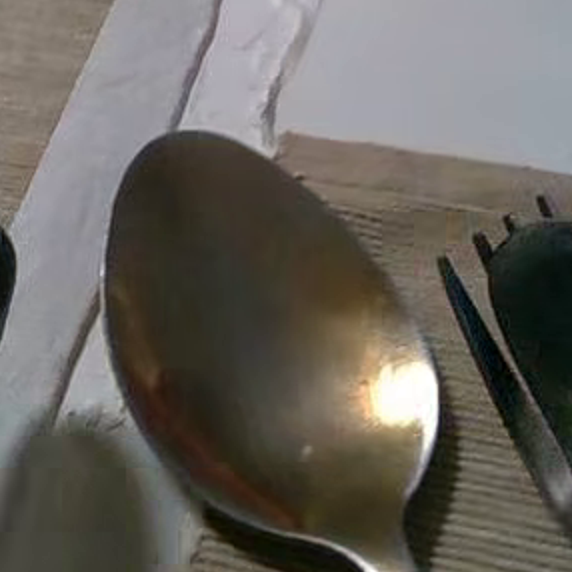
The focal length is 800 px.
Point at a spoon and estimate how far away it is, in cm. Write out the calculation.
Pixel: (261, 349)
Edges: (189, 493), (409, 313)
Apparent size = sqrt((409 - 189)**2 + (493 - 313)**2) = 284 px
Physical size ~ 3.8 cm
Depth = focal length * physical size / apparent size = 800 * 3.8 / 284 = 10.7 cm
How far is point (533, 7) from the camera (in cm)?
17.7
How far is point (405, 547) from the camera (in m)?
0.092
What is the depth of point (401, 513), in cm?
9.4
